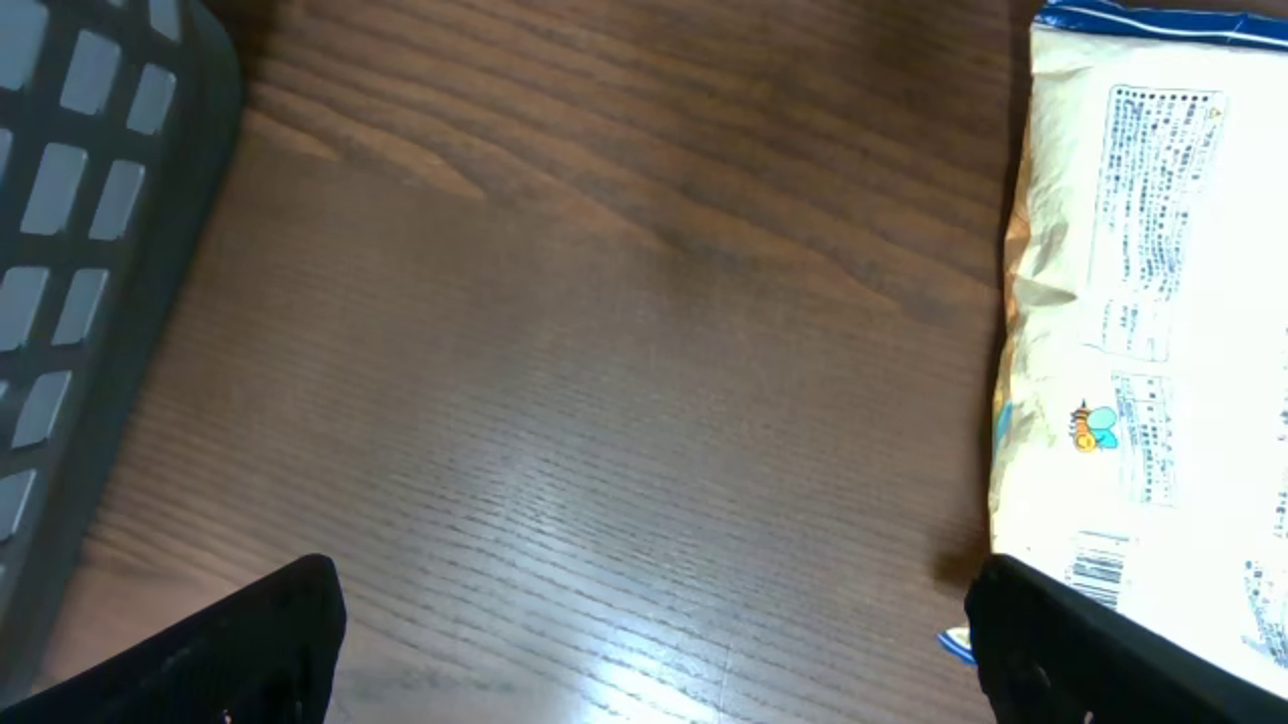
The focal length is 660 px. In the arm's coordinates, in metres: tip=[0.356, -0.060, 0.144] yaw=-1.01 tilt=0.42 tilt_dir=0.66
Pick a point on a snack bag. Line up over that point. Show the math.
Snack bag: at (1158, 344)
Going straight down, the gripper lands at: (664, 439)
Gap right in the image ≈ 0.154 m
Gap up in the image ≈ 0.037 m
Image right, in the arm's axes = (cos(yaw), sin(yaw)) = (cos(-1.01), sin(-1.01)) = (0.532, -0.847)
Image up, in the arm's axes = (-sin(yaw), cos(yaw)) = (0.847, 0.532)
Move = gap right * image right + gap up * image up = 0.154 * (0.532, -0.847) + 0.037 * (0.847, 0.532) = (0.113, -0.111) m
New position = tip + move = (0.356, -0.060) + (0.113, -0.111) = (0.469, -0.171) m
Length of the move = sqrt(0.113^2 + (-0.111)^2) = 0.158 m
Lined up to begin with (within 0.02 m)? 0.158 >= 0.02, so no
